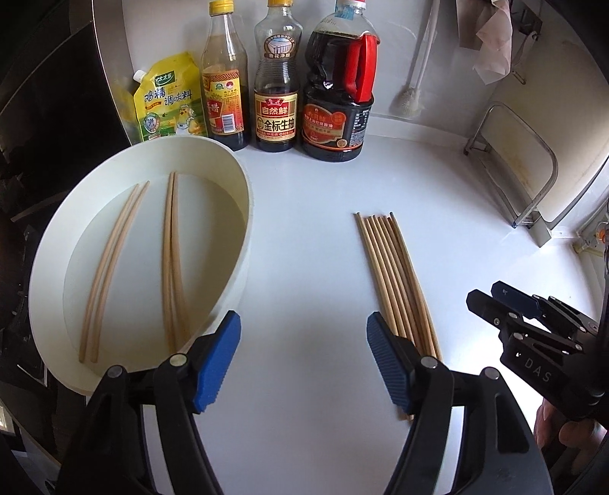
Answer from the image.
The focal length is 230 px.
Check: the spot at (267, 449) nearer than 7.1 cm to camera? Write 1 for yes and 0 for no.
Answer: 0
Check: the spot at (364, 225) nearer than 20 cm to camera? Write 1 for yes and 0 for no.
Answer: 0
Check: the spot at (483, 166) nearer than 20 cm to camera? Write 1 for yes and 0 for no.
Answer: 0
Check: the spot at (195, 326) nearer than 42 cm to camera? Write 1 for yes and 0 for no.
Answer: 1
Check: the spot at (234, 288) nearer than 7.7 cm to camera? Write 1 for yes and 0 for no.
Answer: 0
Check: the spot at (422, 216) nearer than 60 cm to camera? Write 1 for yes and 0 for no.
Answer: 1
